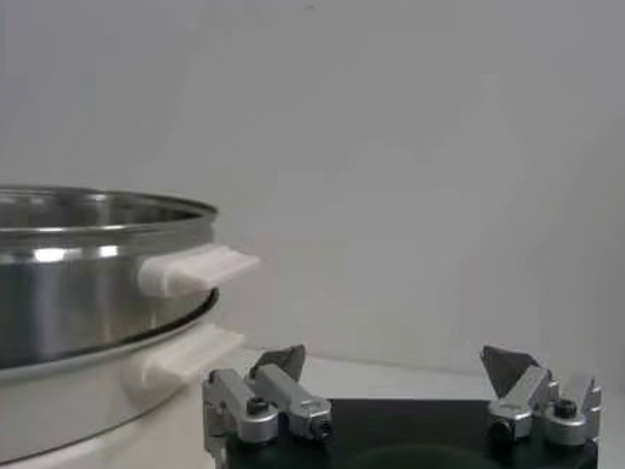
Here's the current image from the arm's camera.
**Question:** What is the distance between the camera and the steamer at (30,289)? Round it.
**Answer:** approx. 25 centimetres

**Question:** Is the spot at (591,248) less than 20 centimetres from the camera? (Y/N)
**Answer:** N

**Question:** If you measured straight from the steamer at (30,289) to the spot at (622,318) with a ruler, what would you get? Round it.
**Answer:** approx. 63 centimetres

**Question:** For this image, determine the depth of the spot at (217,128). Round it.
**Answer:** approx. 64 centimetres

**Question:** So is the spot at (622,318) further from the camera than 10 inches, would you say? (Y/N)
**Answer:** Y

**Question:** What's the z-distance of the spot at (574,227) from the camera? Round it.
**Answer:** approx. 55 centimetres

